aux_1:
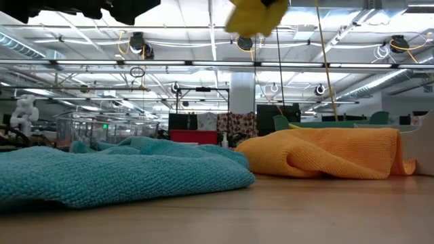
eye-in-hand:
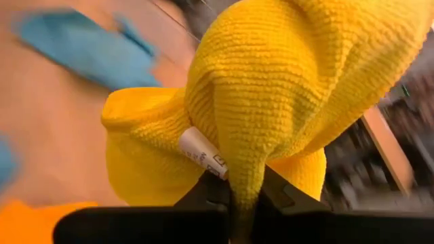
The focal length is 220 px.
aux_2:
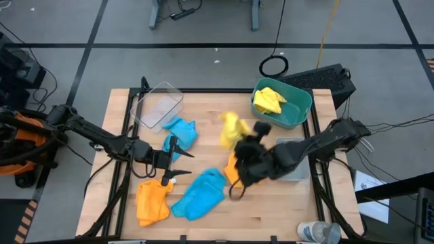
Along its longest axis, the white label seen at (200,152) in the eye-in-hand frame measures 0.9 inches.
